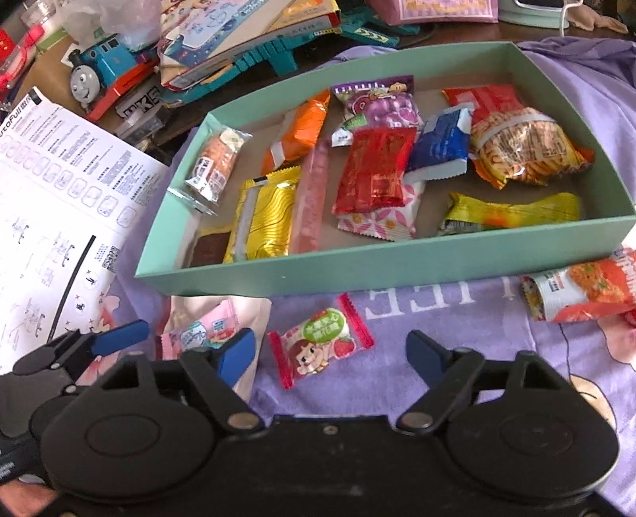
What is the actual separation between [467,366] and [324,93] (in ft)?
1.021

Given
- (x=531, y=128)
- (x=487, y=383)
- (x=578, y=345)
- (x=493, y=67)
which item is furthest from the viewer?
(x=493, y=67)

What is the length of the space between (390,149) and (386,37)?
0.946 feet

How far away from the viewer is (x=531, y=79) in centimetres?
19.3

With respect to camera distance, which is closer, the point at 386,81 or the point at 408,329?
the point at 408,329

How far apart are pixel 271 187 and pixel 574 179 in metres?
0.261

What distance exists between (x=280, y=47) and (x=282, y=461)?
49.4 cm

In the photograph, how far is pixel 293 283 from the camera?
0.651ft

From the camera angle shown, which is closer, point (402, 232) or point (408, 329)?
point (408, 329)

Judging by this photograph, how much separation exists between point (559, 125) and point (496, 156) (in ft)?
0.281

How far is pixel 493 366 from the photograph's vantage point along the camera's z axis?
7.6cm

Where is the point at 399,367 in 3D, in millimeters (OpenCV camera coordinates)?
(43, 64, 171)

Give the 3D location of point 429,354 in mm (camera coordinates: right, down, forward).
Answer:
(37, 34, 103)

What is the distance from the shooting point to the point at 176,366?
0.258 feet

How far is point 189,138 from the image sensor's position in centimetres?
45.7

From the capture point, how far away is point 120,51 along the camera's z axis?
0.379 meters

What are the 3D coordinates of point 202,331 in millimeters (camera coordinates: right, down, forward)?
(-95, 51, 202)

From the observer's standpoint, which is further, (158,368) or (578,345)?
(578,345)

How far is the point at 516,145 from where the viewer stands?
6.53 inches

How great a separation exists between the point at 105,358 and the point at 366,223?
341 mm

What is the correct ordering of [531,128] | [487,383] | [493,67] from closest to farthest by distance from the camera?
[487,383]
[531,128]
[493,67]

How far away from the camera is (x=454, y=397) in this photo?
62 mm

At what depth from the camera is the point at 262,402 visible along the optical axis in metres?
0.187
